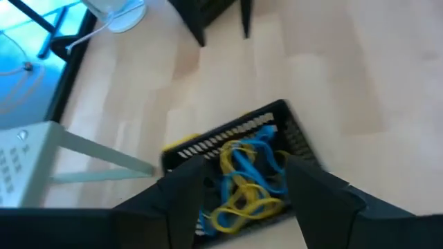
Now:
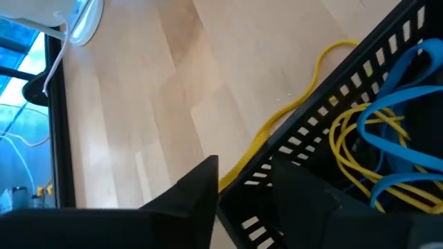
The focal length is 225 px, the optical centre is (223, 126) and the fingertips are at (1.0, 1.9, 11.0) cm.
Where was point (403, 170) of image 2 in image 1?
[244, 172]
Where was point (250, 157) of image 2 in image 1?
[185, 140]
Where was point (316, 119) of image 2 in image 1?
[221, 138]
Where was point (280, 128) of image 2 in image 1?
[204, 134]
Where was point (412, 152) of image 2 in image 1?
[249, 166]
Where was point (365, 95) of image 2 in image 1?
[245, 137]
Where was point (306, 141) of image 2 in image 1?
[214, 146]
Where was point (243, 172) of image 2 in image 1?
[178, 146]
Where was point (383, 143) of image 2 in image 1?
[241, 159]
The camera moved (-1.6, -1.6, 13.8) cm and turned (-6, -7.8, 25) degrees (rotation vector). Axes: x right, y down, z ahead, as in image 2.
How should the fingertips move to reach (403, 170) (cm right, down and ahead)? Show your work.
Same point in image 1: (244, 172)
Lens distortion: small
Without the rotation = (244, 172) rotated by (6, 7.8, -25) degrees = (287, 130)
Parallax in x = 287 - 403 = -116 px
Pixels from centre = 287 - 223 = 64 px
Depth = (focal length × move right - pixels from centre × move ahead) / parallax = (225 × (-1.6) - 64 × 13.8) / (-116) = (-360 - 883.2) / (-116) = -1243.2 / (-116) = 10.7 cm
Right of the camera = (x - centre x) × depth / focal length = (403 - 223) × 10.7 / 225 = 8.6 cm
Down from the camera = (y - centre y) × depth / focal length = (170 - 126) × 10.7 / 225 = 2.1 cm
Offset = (right, down, depth) - fingertips = (8.6, 2.1, 10.7) - (1.0, 1.9, 11.0) = (7.6, 0.2, -0.3) cm
Would closing now pinch that exact spot? no
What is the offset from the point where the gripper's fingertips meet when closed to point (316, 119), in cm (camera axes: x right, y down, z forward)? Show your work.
Same point in image 1: (221, 138)
Lens distortion: small
Without the rotation = (221, 138) rotated by (6, 7.8, -25) degrees = (251, 108)
Parallax in x = 251 - 316 = -65 px
Pixels from centre = 251 - 223 = 28 px
Depth = (focal length × move right - pixels from centre × move ahead) / parallax = (225 × (-1.6) - 28 × 13.8) / (-65) = (-360 - 386.4) / (-65) = -746.4 / (-65) = 11.5 cm
Right of the camera = (x - centre x) × depth / focal length = (316 - 223) × 11.5 / 225 = 4.8 cm
Down from the camera = (y - centre y) × depth / focal length = (119 - 126) × 11.5 / 225 = -0.4 cm
Offset = (right, down, depth) - fingertips = (4.8, -0.4, 11.5) - (1.0, 1.9, 11.0) = (3.8, -2.3, 0.5) cm
Would closing now pinch that exact spot? no
